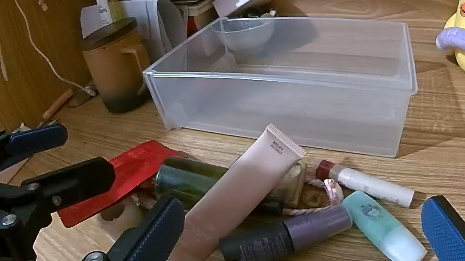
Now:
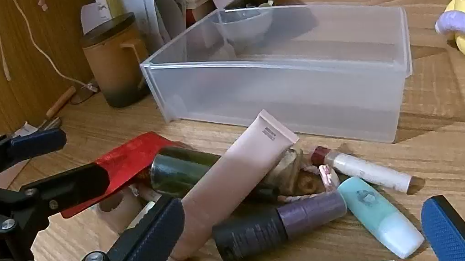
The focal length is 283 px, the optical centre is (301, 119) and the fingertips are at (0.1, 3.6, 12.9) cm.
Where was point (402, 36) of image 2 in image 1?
[405, 51]
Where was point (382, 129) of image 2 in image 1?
[384, 144]
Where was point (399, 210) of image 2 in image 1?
[402, 224]
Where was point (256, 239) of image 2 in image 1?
[263, 252]
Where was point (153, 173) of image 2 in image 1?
[157, 183]
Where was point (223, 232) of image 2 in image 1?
[231, 244]
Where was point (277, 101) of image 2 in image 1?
[280, 113]
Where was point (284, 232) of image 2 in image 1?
[291, 245]
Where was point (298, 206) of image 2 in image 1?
[305, 219]
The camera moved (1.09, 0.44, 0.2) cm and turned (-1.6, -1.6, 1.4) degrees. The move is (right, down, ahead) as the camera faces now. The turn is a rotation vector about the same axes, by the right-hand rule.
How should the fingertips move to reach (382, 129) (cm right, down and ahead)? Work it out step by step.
Match in image 1: (384, 144)
Lens distortion: too large to triangulate
Estimated depth ≈ 23.1 cm
Right of the camera = (x - centre x) · depth / focal length = (382 - 301) · 23.1 / 283 = 6.6 cm
Down from the camera = (y - centre y) · depth / focal length = (129 - 119) · 23.1 / 283 = 0.8 cm
Offset = (right, down, depth) - fingertips = (6.6, 0.8, 23.1) - (0.1, 3.6, 12.9) = (6.5, -2.8, 10.2) cm
Between the fingers? no
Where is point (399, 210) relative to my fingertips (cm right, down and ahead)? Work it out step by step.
Match in image 1: (402, 224)
Lens distortion: too large to triangulate
Estimated depth ≈ 17.2 cm
Right of the camera ≈ 6.4 cm
Down from the camera ≈ 6.0 cm
Offset = (right, down, depth) - fingertips = (6.4, 6.0, 17.2) - (0.1, 3.6, 12.9) = (6.3, 2.4, 4.3) cm
Between the fingers? no
